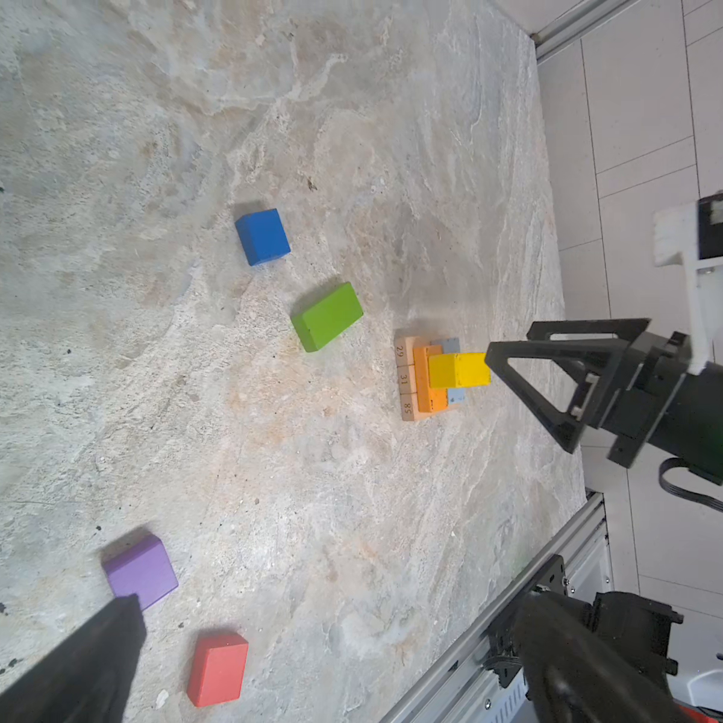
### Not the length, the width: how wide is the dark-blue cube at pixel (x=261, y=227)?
3.1 centimeters.

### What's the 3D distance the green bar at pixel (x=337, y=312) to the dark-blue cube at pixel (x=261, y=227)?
8.4 centimeters.

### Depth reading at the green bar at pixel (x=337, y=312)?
32.6 centimeters.

